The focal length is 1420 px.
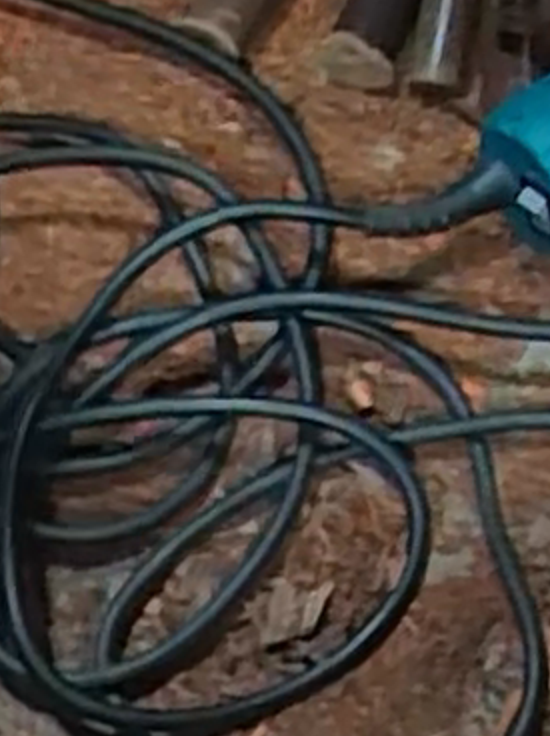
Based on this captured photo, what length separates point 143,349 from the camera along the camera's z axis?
17.56 inches

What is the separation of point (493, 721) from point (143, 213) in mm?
204

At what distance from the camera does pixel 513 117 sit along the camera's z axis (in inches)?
16.91

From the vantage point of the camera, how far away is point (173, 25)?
500 mm

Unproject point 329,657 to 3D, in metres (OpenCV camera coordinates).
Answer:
(0.015, 0.083, 0.404)

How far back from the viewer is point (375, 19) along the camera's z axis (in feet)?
1.622

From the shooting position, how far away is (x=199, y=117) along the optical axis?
496 millimetres

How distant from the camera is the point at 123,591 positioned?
41.8 centimetres

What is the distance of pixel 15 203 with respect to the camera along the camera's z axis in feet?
1.602

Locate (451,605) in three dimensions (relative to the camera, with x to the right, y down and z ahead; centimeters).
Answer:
(5.1, 6.9, 40.9)

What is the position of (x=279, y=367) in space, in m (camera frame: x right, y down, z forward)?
(0.002, 0.000, 0.446)

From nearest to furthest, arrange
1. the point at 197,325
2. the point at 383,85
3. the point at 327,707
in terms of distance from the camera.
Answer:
the point at 327,707 < the point at 197,325 < the point at 383,85

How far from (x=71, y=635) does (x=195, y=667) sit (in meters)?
0.039

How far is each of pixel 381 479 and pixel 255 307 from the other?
6.5 cm

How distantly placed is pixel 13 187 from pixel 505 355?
17.4 centimetres

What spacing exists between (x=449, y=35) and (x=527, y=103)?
5.7cm

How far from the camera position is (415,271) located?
0.461 metres

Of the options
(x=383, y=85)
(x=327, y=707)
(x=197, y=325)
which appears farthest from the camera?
(x=383, y=85)

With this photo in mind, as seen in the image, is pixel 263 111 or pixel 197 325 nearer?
pixel 197 325

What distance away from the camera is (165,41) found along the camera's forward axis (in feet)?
1.651

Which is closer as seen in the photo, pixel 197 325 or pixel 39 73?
pixel 197 325

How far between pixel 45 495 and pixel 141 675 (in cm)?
6.6

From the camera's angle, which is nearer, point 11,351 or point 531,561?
point 531,561
